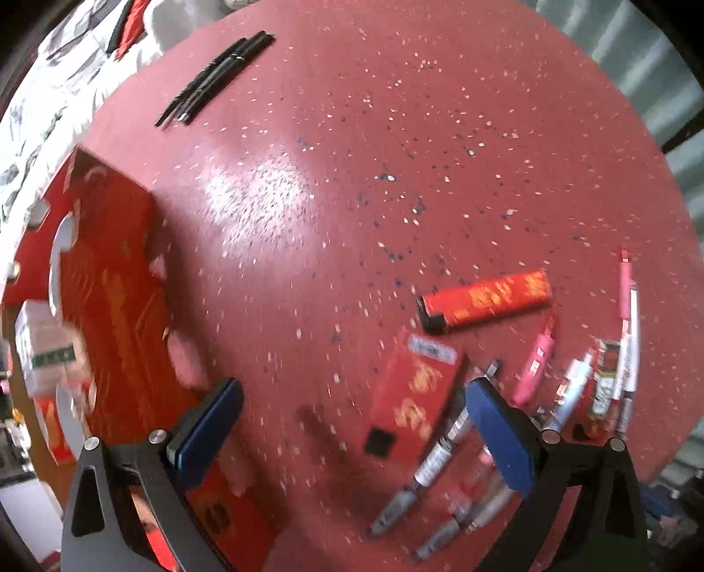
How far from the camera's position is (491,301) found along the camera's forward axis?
0.134 m

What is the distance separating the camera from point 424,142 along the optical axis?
0.154m

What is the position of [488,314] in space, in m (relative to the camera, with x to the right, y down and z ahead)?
(0.075, 0.010, 0.135)

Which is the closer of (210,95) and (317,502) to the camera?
(317,502)

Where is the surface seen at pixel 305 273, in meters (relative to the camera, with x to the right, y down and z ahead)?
(-0.028, -0.014, 0.158)

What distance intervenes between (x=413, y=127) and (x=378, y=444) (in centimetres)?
20.5

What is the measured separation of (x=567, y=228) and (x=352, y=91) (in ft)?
0.620

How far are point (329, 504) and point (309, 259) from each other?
0.164m

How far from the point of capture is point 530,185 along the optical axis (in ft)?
0.466

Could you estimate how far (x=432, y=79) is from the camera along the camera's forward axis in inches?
6.19

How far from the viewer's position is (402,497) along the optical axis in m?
0.132

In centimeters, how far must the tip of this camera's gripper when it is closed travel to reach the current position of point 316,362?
3.0

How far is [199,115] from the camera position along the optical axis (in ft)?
0.606

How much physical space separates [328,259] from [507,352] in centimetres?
12.1

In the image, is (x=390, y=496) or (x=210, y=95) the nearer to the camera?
(x=390, y=496)

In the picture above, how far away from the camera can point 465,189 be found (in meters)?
0.149

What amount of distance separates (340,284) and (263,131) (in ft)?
0.452

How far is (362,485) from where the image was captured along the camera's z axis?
14.2 cm

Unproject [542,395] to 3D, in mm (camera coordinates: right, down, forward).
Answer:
(123, 64, 132)

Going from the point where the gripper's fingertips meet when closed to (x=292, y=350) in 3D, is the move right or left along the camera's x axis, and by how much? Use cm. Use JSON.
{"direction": "left", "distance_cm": 3.5}

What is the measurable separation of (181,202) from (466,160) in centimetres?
21.7

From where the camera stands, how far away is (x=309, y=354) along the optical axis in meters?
0.153

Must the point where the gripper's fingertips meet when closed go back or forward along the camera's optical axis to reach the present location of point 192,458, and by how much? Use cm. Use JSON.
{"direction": "back", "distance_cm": 7.0}

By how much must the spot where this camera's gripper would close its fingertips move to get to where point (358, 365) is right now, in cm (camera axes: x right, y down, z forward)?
(0.4, 0.4, 1.9)
